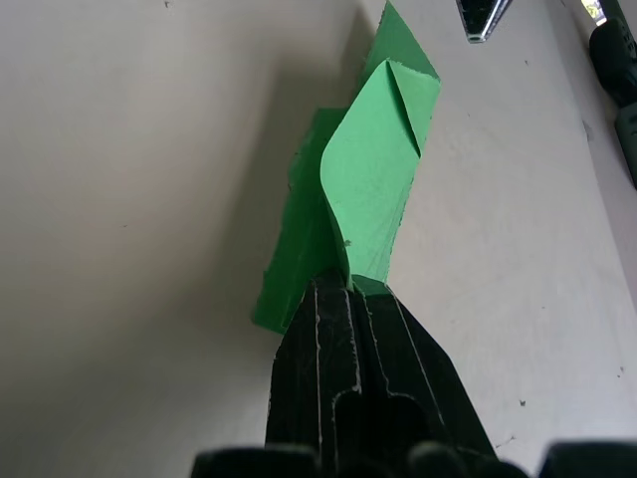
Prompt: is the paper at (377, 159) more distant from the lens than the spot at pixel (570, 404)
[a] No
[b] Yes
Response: a

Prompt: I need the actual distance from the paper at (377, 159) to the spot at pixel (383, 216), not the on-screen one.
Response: 1.8 centimeters

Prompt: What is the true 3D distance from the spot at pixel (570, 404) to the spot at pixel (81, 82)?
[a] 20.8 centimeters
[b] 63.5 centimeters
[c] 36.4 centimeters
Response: a

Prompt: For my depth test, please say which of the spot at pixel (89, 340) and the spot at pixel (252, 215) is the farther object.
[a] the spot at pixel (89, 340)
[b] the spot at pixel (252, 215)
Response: b

